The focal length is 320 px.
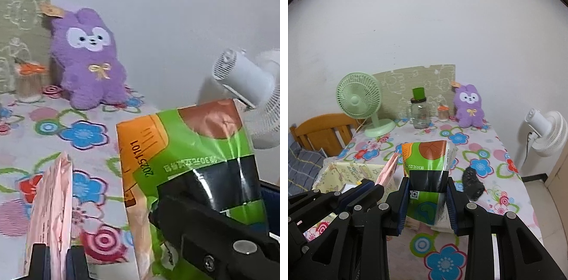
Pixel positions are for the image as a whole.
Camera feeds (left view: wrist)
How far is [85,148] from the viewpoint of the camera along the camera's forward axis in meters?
0.495

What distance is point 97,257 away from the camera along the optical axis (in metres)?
0.325

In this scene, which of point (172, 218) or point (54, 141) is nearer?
point (172, 218)

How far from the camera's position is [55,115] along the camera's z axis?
1.902 feet

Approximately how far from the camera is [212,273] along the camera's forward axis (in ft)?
0.286

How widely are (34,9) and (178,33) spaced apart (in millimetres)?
379

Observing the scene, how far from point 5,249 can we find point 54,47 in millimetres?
426

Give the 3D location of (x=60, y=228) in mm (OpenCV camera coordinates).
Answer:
(-32, 36, 124)

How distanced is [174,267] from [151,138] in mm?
51

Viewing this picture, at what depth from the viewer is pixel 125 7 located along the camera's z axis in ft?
2.326

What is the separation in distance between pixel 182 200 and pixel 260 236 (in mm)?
35

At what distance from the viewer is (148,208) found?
128mm

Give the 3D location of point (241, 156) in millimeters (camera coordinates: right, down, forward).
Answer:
(40, 6, 122)

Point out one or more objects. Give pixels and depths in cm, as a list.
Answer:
- thin pink packet (51,213): 12.9 cm

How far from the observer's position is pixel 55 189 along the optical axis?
13.6 cm

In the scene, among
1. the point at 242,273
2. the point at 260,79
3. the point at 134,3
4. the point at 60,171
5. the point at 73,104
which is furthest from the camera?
the point at 260,79

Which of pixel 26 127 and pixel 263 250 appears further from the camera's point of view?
pixel 26 127

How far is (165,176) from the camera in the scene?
0.407ft
